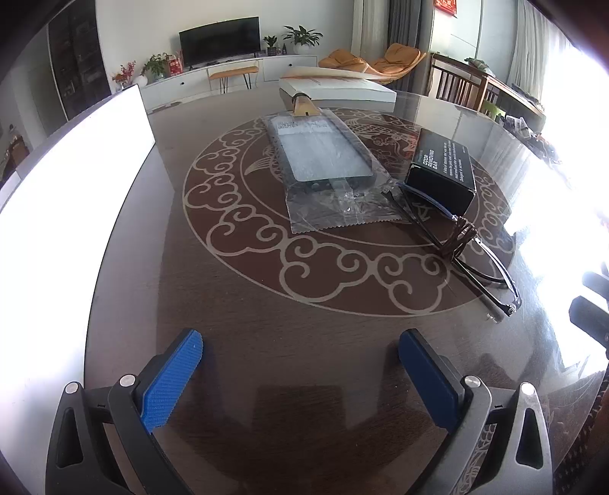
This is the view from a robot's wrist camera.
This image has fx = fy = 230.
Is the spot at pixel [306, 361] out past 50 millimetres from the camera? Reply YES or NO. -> YES
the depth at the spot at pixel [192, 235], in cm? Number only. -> 16
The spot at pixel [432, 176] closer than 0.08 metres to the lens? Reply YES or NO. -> NO
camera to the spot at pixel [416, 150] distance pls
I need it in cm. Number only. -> 17
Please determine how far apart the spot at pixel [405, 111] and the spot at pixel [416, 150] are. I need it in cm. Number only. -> 26
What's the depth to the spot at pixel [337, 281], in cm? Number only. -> 13
